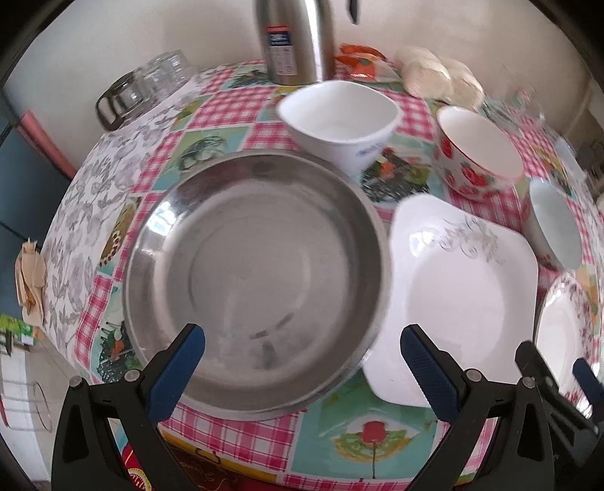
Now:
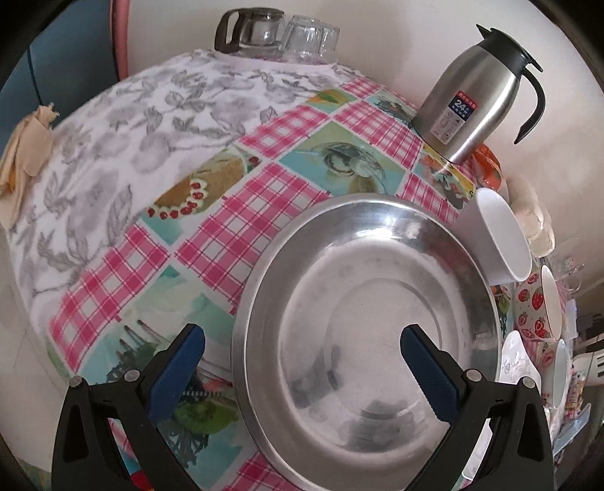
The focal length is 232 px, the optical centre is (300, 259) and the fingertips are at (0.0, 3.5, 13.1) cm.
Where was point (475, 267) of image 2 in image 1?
[309, 163]
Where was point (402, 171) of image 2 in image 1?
[245, 129]
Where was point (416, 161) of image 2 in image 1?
[262, 110]
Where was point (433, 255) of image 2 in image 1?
[268, 179]
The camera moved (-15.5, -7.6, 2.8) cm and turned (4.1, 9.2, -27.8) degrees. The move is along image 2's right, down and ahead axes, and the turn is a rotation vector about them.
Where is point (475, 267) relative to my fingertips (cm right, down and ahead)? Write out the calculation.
Same point in image 1: (309, 163)
Lens distortion: too large to triangulate
Estimated depth ≈ 17.6 cm
Right of the camera ≈ 16.7 cm
Down from the camera ≈ 0.8 cm
From the fingertips = (right, down, depth) − fingertips = (16.7, 0.8, 17.6) − (0.0, 3.5, 13.1) = (16.7, -2.7, 4.5) cm
If I closed now, would that point be between the fingertips? no
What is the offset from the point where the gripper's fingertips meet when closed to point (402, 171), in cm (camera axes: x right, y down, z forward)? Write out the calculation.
Same point in image 1: (245, 129)
Lens distortion: too large to triangulate
Estimated depth ≈ 24.9 cm
Right of the camera ≈ 12.3 cm
Down from the camera ≈ -10.7 cm
From the fingertips = (right, down, depth) − fingertips = (12.3, -10.7, 24.9) − (0.0, 3.5, 13.1) = (12.3, -14.2, 11.8) cm
If I closed now, would that point be between the fingertips? no
